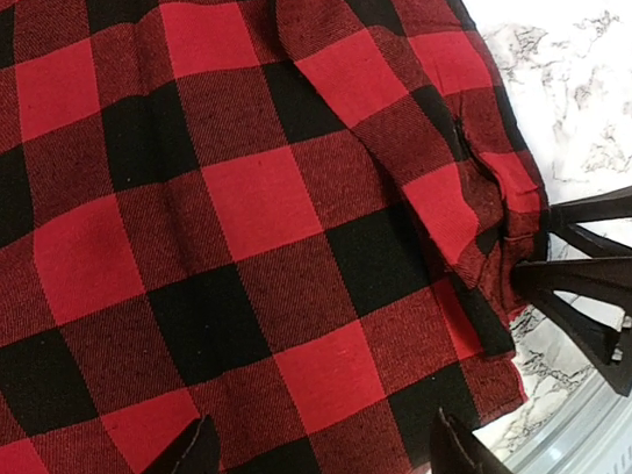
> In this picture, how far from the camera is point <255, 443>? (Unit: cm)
about 14.6 cm
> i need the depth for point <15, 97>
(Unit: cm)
about 13.3 cm
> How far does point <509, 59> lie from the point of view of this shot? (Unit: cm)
about 20.1 cm
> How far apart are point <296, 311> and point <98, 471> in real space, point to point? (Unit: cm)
about 11.2 cm
